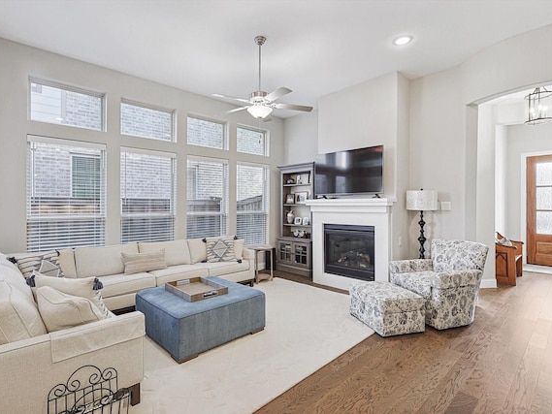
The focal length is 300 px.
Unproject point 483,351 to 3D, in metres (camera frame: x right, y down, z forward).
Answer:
(1.95, 1.36, 2.91)

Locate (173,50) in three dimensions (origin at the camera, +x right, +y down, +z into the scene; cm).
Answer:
(-134, -203, 390)

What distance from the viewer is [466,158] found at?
4529 millimetres

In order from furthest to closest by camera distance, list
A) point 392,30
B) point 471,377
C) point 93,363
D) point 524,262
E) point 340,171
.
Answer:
point 524,262 → point 340,171 → point 392,30 → point 471,377 → point 93,363

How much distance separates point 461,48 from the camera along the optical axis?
13.3 ft

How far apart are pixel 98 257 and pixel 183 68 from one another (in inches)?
115

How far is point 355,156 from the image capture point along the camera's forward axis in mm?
4944

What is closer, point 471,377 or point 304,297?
point 471,377

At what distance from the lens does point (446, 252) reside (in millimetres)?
3958

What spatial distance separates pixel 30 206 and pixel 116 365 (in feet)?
9.58

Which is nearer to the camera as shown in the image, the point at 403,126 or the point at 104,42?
the point at 104,42

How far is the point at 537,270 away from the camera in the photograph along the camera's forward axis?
6272 mm

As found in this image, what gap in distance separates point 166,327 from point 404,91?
4.71 metres

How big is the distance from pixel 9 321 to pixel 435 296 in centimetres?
367

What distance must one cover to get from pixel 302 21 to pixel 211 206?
3.44 metres

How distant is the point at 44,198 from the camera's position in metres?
3.85

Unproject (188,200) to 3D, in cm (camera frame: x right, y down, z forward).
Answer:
(-155, -12, 531)

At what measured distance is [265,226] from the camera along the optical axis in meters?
6.56

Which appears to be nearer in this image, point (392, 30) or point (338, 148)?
point (392, 30)

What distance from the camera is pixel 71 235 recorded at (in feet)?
13.4

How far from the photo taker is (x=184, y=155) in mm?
5188

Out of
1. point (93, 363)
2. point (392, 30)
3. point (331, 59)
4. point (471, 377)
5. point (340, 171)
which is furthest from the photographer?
point (340, 171)

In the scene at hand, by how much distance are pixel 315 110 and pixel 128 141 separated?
11.8 feet
